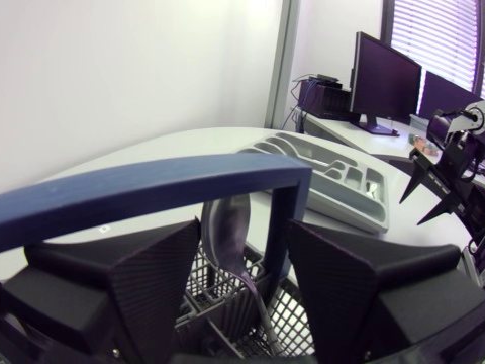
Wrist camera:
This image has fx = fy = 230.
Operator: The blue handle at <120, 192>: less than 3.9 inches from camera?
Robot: yep
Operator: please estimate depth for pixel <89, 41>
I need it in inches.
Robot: 15.2 inches
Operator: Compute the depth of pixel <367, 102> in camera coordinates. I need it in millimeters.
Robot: 1071 millimeters
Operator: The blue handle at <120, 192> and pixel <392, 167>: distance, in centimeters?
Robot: 89.0 centimeters
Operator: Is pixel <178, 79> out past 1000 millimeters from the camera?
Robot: nope
